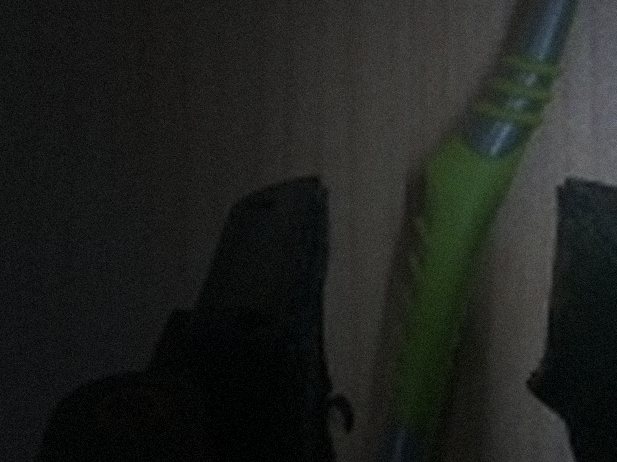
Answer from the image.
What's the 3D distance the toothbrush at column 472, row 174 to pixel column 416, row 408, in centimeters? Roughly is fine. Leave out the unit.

3

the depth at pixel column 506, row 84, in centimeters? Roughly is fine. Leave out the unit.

12

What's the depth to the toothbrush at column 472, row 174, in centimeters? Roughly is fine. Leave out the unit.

12

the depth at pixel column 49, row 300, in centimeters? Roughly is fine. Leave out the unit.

14

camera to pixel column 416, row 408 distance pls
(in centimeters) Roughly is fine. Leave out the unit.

12

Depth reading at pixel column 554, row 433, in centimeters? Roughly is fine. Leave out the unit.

13

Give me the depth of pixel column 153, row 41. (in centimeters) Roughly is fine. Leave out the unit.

13

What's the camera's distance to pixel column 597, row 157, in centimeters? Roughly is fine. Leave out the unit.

13

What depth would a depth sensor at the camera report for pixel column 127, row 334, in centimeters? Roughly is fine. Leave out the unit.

13

